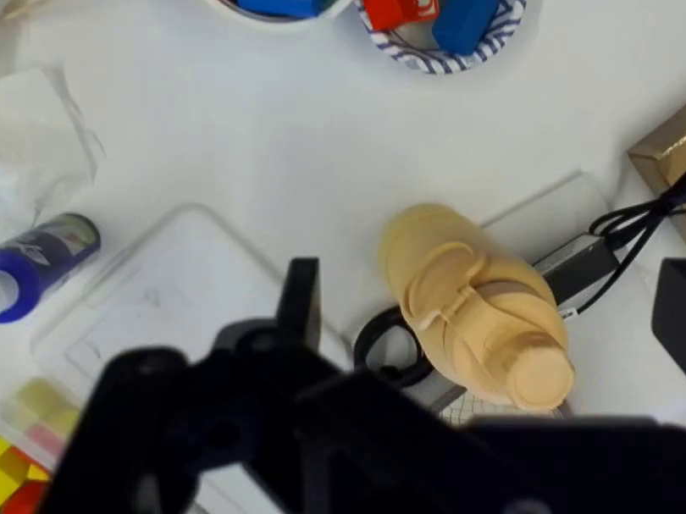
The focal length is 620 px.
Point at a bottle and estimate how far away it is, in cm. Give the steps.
Location: (12, 273)
Edges: (4, 242), (35, 307)
Size in pixels = sqrt((35 - 4)^2 + (307 - 242)^2) = 72 px
Physical size ≈ 4.9 cm
Distance = focal length * physical size / size in pixels = 620 * 4.9 / 72 = 42.2 cm
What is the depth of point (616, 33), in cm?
57.2
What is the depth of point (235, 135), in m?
0.549
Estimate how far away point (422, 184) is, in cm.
57.5
